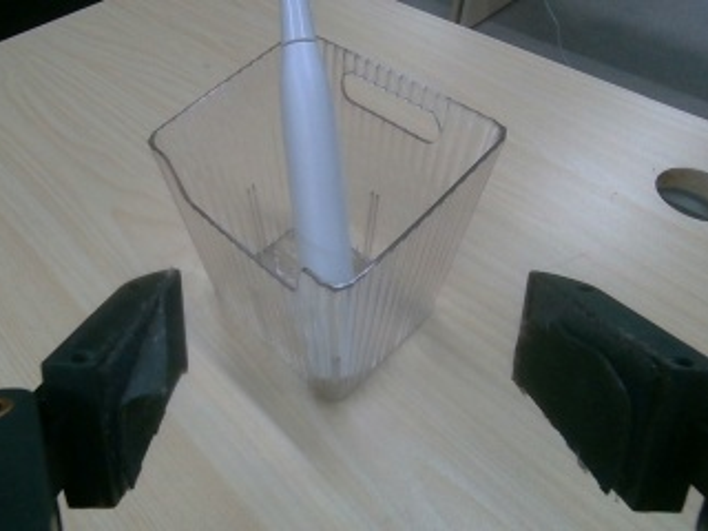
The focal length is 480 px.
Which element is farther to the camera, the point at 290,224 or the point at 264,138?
the point at 290,224

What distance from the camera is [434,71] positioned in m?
0.410

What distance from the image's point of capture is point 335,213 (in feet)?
0.646

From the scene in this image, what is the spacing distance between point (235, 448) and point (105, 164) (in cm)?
22.6

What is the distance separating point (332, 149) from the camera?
0.197 meters

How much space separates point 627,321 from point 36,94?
1.482 feet

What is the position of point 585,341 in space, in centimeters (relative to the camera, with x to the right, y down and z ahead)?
(3.7, 1.2, 8.2)

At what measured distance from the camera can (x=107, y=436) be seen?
0.209 feet

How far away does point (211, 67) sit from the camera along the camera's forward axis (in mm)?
403

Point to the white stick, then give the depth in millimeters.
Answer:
[315, 175], 194 millimeters

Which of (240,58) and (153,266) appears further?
(240,58)

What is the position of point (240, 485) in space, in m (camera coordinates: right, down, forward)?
(-0.050, 0.096, 0.206)

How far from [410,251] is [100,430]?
11.9cm

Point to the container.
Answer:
(414,209)

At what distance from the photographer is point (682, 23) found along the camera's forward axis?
171.4 centimetres

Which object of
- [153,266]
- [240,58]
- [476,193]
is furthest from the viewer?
[240,58]

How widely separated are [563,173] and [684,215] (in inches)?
2.94

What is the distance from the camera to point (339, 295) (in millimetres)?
144

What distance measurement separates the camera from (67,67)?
0.399 m
